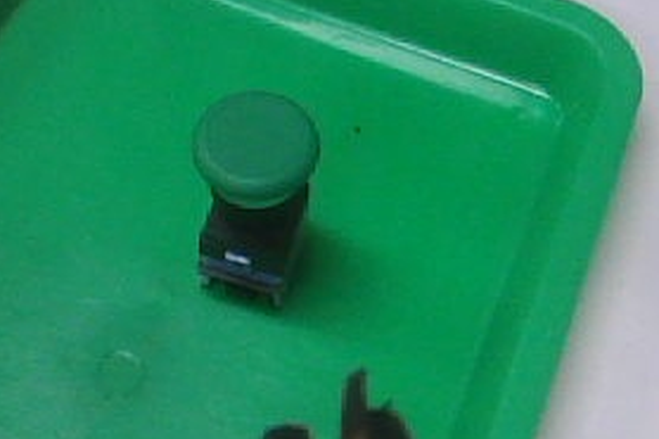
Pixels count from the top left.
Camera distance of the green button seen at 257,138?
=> Depth: 0.341 metres.
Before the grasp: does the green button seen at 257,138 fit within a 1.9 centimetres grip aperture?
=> No
